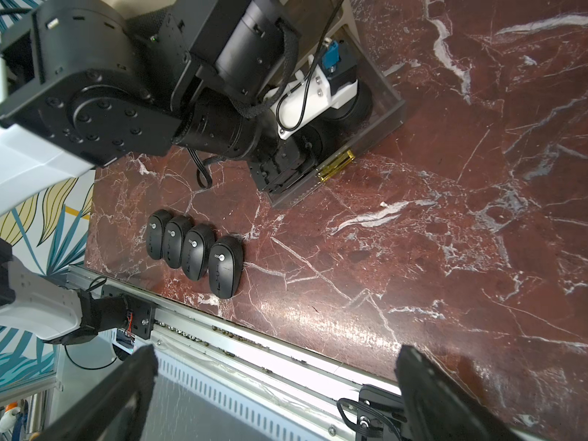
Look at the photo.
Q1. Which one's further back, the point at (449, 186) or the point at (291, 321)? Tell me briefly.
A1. Farther: the point at (291, 321)

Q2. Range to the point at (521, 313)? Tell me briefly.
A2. Estimated at 267 mm.

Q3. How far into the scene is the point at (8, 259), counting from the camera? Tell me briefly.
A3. 264 mm.

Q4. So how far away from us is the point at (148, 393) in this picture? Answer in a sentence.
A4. I'd estimate 89 mm.

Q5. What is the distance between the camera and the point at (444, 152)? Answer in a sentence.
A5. I'd say 304 mm.

